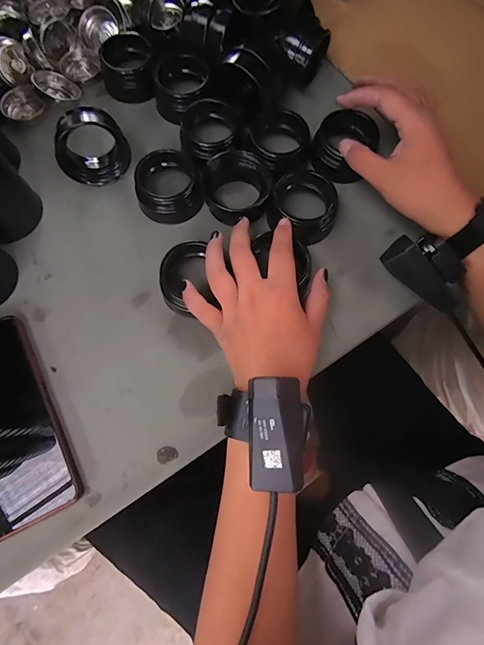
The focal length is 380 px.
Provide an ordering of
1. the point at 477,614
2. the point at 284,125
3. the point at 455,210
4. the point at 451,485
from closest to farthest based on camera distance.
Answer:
the point at 477,614 → the point at 455,210 → the point at 451,485 → the point at 284,125

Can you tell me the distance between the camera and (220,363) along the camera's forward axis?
31.8 cm

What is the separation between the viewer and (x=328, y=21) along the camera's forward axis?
43.8cm

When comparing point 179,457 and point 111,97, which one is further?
point 111,97

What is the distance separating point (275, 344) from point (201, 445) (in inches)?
4.11

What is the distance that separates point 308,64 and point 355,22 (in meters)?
0.110

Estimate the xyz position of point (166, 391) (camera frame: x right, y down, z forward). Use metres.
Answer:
(-0.063, 0.058, 0.315)

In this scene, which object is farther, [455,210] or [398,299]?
[398,299]

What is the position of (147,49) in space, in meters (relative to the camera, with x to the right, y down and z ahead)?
(-0.100, -0.291, 0.400)

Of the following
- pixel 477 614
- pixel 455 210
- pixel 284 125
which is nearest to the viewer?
pixel 477 614

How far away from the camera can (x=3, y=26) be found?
0.394 m

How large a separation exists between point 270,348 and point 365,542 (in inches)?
6.83

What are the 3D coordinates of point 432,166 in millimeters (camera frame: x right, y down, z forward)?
(150, -123, 295)

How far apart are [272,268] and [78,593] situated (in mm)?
961

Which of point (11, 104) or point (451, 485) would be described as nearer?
point (451, 485)

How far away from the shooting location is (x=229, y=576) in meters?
0.253

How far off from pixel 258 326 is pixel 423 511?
0.205 meters

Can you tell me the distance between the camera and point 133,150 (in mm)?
389

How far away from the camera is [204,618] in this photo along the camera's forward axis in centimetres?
25.6

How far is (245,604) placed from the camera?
0.234 m

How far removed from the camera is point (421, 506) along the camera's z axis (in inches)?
12.29

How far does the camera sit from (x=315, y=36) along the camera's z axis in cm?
37.2

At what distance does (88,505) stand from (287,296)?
22.3cm
